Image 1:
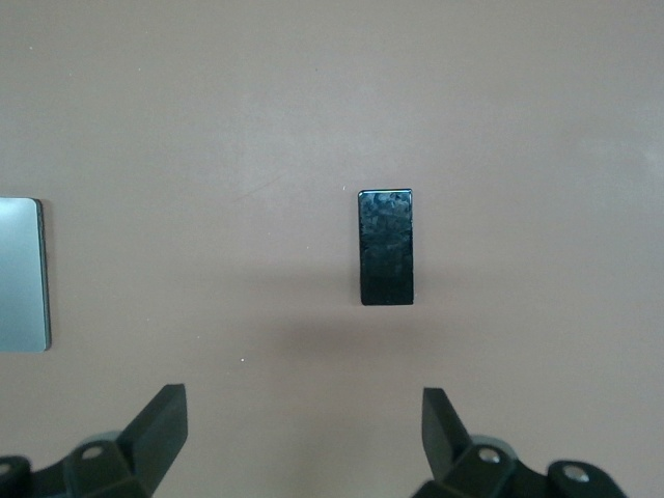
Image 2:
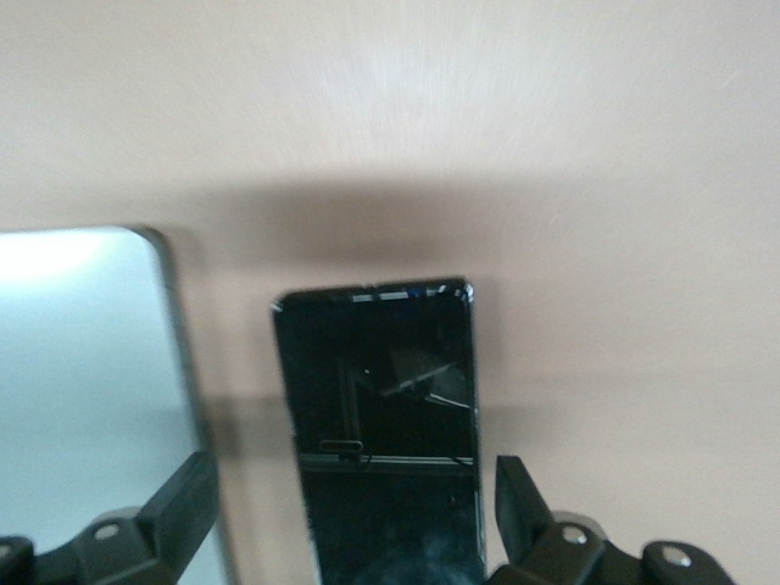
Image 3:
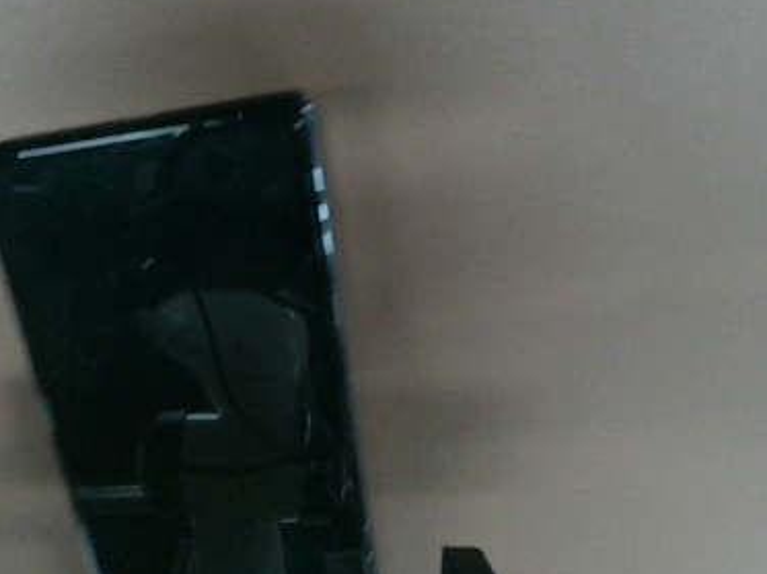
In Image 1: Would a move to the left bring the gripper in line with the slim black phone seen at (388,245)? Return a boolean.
False
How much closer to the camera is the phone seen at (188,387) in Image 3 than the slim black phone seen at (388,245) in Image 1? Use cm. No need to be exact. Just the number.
36
